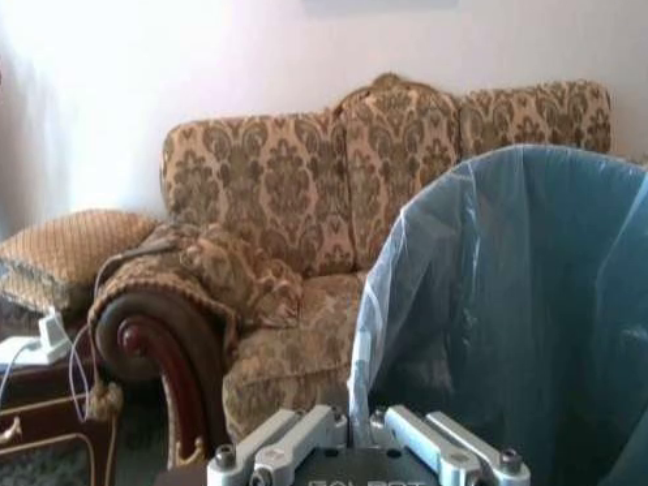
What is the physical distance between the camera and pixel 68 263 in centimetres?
148.2

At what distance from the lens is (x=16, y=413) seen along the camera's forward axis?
4.140 ft

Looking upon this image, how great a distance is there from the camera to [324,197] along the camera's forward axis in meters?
1.844

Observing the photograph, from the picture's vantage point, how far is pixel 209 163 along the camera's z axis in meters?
1.757

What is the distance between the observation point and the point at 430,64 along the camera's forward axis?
2.192 metres

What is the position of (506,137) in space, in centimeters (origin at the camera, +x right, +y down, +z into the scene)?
(84.5, -36.7, 195.5)

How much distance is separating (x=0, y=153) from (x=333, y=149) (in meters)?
1.483

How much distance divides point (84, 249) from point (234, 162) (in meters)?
0.610

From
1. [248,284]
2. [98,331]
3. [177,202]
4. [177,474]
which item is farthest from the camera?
[177,202]

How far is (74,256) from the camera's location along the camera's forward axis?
151.2cm

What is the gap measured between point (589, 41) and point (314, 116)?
63.97 inches

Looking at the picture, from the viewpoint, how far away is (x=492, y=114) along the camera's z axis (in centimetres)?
196.8

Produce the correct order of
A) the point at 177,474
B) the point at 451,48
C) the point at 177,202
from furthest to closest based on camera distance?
the point at 451,48 → the point at 177,202 → the point at 177,474

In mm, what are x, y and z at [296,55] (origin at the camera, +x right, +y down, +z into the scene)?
(-132, -681, 2072)

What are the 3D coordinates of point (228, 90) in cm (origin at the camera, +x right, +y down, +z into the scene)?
(-45.3, -54.5, 204.1)

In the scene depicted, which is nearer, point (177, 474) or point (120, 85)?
point (177, 474)

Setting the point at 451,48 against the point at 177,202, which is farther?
the point at 451,48

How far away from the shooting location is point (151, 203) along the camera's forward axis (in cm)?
205.3

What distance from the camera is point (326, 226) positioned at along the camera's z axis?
6.044ft

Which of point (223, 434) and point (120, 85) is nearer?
point (223, 434)

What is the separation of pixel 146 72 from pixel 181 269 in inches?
39.09

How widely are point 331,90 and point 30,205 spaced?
57.66 inches

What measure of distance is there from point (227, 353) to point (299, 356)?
22.7 cm
